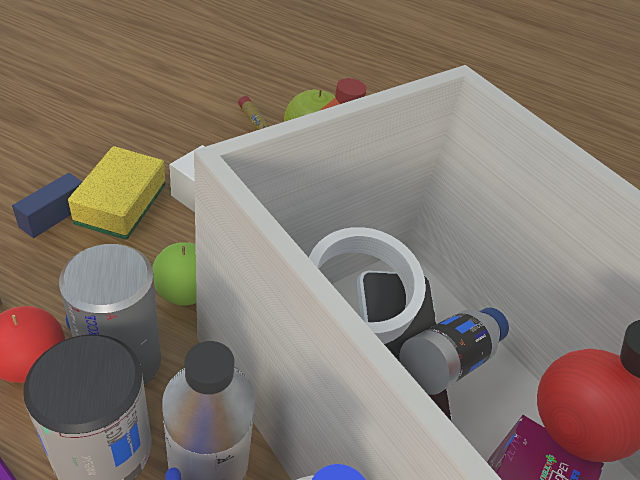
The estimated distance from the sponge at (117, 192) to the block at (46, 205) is 3 inches.
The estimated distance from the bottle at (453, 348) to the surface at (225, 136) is 17 inches.
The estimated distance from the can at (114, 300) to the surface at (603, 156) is 27 inches.
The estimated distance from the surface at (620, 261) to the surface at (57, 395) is 16 inches.
